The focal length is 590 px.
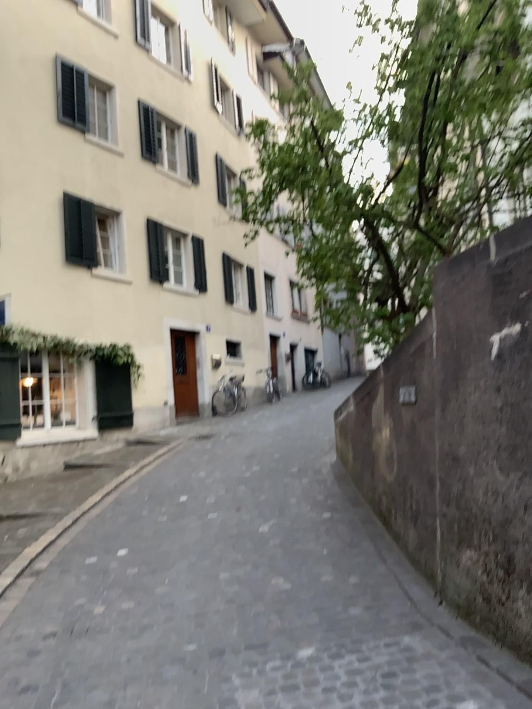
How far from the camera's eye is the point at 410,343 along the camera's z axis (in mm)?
4512

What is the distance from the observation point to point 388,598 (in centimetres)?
379

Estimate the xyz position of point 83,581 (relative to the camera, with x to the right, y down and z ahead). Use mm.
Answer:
(-1438, 1792, 4652)

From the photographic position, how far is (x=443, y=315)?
147 inches

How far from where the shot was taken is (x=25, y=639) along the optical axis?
12.2 feet

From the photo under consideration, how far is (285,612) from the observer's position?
3.73m

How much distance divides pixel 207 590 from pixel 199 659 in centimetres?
99

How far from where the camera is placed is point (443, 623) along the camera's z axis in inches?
133

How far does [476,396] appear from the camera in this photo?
11.0 ft

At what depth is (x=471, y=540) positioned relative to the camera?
3.32 meters

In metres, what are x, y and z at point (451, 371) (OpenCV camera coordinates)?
(1.13, 0.11, 3.63)

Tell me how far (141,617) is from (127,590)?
0.55 m

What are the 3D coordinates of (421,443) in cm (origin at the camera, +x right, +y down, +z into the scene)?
(105, 62, 407)

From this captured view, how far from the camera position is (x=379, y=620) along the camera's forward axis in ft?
11.5

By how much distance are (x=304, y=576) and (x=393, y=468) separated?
44.2 inches
